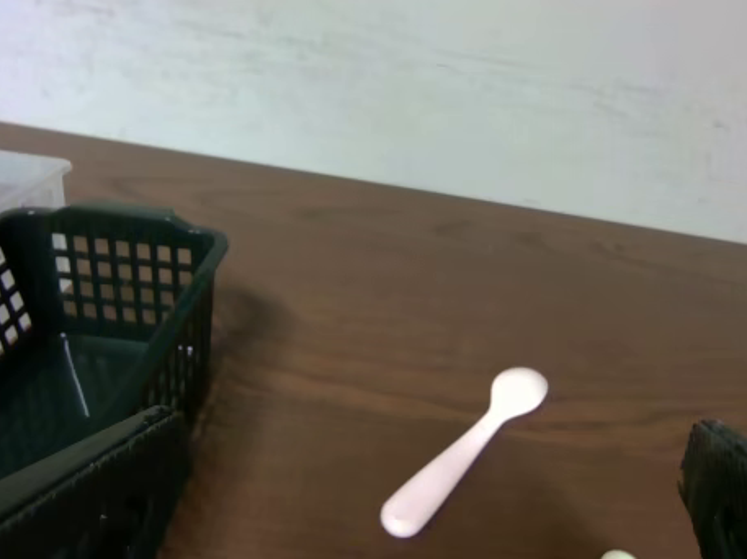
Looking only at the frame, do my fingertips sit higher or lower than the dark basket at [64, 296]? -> Lower.
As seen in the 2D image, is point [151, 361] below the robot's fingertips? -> No.
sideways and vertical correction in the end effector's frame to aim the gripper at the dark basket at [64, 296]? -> 0.228 m left / 0.083 m down.
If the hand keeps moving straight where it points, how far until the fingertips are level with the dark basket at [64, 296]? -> 0.213 m.
